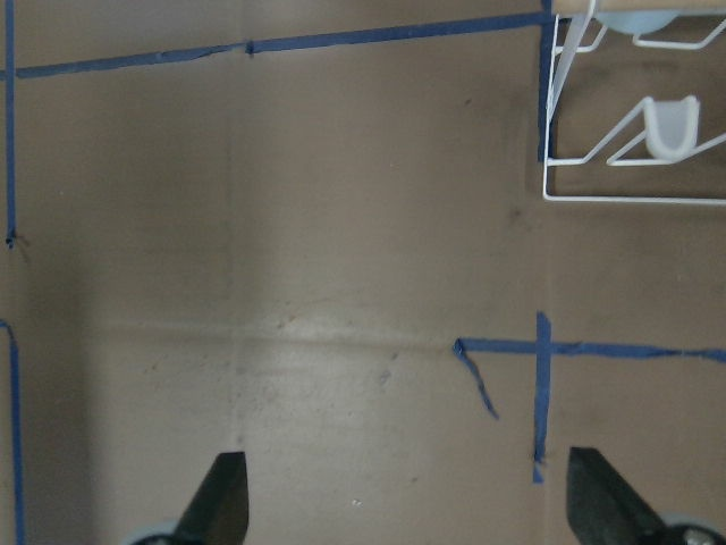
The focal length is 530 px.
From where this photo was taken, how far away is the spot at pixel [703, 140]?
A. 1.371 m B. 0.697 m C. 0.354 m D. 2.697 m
C
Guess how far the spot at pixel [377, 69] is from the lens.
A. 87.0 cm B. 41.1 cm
B
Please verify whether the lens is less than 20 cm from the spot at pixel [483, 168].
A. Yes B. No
B
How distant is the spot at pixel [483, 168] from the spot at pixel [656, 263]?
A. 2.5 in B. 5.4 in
B
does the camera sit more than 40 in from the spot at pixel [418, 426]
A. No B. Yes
A
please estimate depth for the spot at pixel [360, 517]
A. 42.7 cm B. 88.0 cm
A
